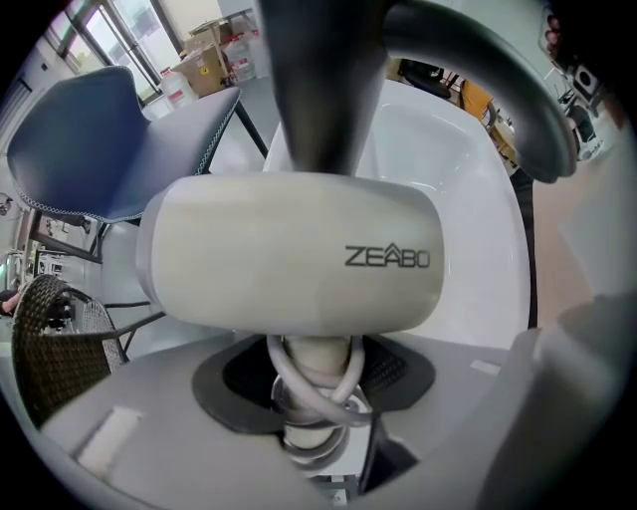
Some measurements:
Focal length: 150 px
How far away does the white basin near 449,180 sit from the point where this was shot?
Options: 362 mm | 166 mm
166 mm
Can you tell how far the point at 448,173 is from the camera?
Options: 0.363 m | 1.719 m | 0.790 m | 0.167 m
0.167 m
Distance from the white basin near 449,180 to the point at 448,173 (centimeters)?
1.3 cm
